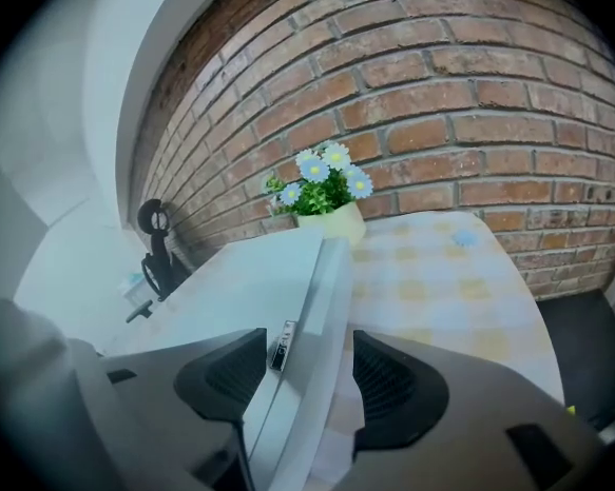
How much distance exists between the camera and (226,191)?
18.46 inches

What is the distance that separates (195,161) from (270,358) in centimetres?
61.8

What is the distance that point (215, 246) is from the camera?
695 mm

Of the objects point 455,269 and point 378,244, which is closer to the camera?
point 455,269

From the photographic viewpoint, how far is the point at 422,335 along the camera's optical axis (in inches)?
4.73

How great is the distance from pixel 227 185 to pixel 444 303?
568 mm

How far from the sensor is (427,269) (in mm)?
177

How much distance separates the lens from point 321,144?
0.288 m

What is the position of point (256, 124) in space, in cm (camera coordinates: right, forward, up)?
(-11.7, 31.0, 27.8)

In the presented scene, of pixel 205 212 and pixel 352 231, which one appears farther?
pixel 205 212

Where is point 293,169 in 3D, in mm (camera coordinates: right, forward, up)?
(-32, 342, 174)

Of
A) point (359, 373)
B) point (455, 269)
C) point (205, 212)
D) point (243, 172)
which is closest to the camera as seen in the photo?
point (359, 373)

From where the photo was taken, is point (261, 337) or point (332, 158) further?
point (332, 158)

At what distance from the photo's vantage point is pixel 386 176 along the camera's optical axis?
0.272 meters

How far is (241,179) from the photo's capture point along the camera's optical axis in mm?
418

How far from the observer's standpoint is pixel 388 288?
0.183 metres

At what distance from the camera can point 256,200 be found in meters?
0.440

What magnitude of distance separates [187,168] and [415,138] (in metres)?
0.690

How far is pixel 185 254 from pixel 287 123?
111.4cm

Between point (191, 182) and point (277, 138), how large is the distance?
1.408 feet

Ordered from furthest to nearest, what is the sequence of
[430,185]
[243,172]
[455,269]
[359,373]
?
[243,172] > [430,185] > [455,269] > [359,373]

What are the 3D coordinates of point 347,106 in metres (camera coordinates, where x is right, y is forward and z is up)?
(0.069, 0.229, 0.249)

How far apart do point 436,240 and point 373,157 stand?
184 millimetres
